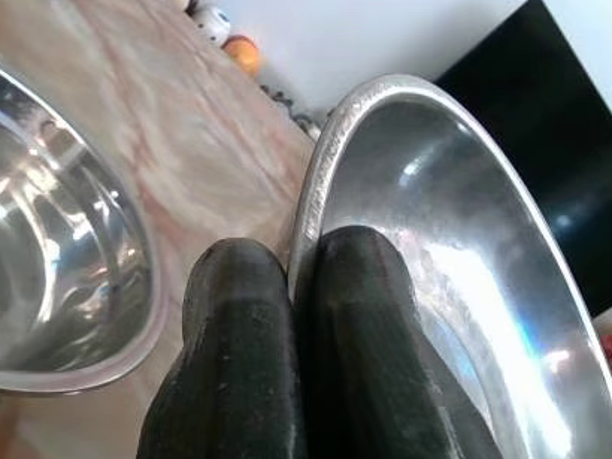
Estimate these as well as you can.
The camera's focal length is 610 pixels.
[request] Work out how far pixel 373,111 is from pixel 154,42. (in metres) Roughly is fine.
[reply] 0.50
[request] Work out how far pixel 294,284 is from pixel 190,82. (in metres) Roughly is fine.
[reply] 0.53
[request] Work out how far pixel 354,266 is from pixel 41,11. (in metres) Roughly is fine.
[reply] 0.40
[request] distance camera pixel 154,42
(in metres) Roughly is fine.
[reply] 0.59
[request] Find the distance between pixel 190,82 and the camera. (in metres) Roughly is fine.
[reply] 0.59
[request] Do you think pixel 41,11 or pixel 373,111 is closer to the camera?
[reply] pixel 373,111
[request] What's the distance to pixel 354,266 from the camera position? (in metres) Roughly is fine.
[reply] 0.09
